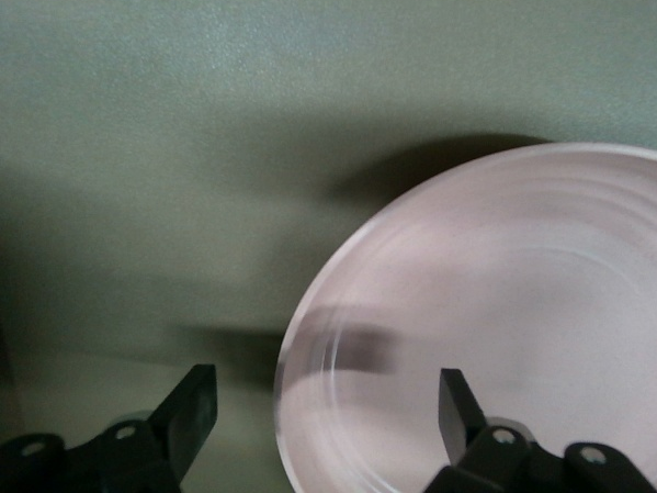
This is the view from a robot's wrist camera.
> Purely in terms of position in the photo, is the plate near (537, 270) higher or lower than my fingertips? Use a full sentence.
In the photo, the plate near (537, 270) appears higher than the fingertips.
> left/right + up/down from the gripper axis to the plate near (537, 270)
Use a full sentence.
Lining the jaws up with the plate requires a translation of 8.2 cm to the right and 4.8 cm up.
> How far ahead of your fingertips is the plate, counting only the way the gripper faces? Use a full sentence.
The gripper's remaining advance to be level with the plate is 0.5 cm.
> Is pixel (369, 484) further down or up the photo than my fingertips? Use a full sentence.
In the photo, pixel (369, 484) appears further down.
